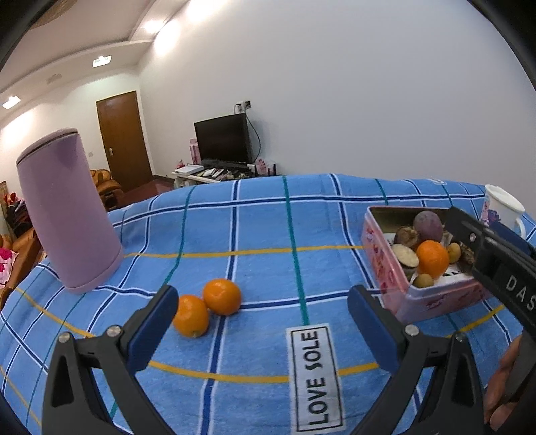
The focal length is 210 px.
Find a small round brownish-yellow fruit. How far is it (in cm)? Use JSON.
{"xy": [222, 296], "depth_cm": 17.6}
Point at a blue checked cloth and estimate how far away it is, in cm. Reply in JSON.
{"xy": [280, 236], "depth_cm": 27.3}
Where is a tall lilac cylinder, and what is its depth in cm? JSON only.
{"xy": [90, 251], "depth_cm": 21.4}
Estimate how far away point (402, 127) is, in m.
0.867
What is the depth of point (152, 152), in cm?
348.1
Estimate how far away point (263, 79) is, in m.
1.312
